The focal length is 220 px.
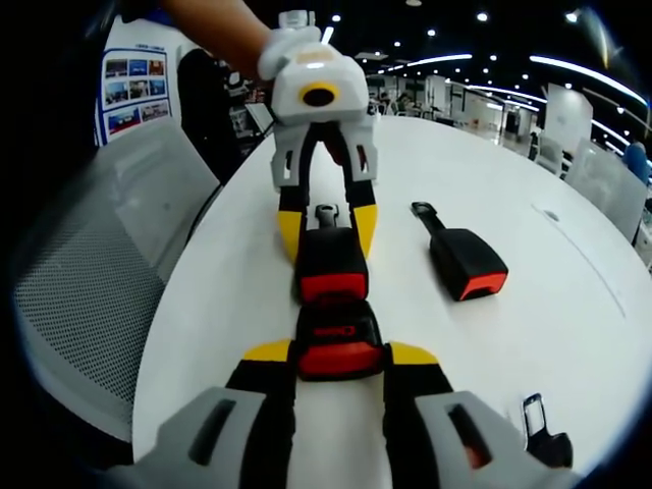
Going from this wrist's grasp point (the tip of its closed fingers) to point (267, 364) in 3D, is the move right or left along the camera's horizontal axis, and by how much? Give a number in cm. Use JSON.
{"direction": "left", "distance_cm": 3.3}

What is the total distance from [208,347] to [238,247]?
11.9 cm

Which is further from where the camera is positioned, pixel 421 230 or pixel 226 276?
pixel 421 230

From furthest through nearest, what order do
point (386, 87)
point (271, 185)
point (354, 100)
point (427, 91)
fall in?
1. point (386, 87)
2. point (427, 91)
3. point (271, 185)
4. point (354, 100)

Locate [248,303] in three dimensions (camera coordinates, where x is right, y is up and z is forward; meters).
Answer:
(-0.070, -0.043, 0.161)

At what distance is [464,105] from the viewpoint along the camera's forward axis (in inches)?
156.67

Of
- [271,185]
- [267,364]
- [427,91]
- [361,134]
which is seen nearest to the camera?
[267,364]

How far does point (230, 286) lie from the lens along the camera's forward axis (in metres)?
0.17

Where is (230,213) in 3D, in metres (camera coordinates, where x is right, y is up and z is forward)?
(-0.148, 0.052, 0.279)

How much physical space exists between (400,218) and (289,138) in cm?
15.2

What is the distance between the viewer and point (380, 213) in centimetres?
25.3

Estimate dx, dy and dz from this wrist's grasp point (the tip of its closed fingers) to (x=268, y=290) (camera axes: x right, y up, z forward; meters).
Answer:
(-0.059, 0.028, 0.045)

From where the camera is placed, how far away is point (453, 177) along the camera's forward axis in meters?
0.35

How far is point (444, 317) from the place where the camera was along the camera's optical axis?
14.0 cm

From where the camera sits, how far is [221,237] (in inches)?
9.22

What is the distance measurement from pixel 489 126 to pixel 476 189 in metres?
5.86

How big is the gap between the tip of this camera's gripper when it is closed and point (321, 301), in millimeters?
33

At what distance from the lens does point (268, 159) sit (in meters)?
0.49

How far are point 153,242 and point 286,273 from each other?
221 millimetres

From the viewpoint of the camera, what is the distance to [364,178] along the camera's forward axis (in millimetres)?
176

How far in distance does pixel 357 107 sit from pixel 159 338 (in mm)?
253

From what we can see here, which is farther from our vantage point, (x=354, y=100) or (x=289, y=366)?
(x=354, y=100)

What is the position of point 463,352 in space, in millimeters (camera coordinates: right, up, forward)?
(88, -70, 115)

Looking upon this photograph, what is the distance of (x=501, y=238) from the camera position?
0.20 metres

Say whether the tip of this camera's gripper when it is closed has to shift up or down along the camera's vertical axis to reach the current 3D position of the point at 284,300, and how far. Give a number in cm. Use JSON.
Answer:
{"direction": "up", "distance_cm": 2.2}

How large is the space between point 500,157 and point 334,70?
2.579 feet

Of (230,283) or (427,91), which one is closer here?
(230,283)
